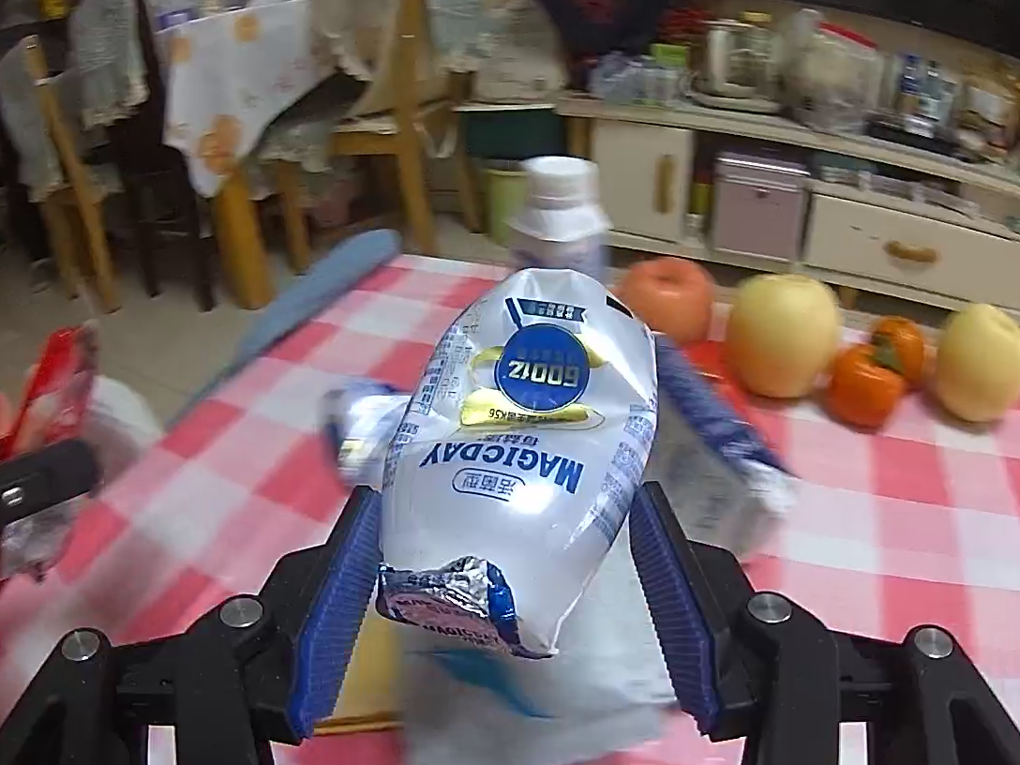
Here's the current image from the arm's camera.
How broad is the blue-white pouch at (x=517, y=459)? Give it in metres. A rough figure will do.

Probably around 0.05 metres.

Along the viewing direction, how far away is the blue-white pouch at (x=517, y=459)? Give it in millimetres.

The blue-white pouch at (x=517, y=459) sits about 112 millimetres away.

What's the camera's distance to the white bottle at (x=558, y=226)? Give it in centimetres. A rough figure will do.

33 centimetres, roughly.

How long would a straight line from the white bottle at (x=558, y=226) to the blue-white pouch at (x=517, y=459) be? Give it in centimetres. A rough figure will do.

roughly 24 centimetres

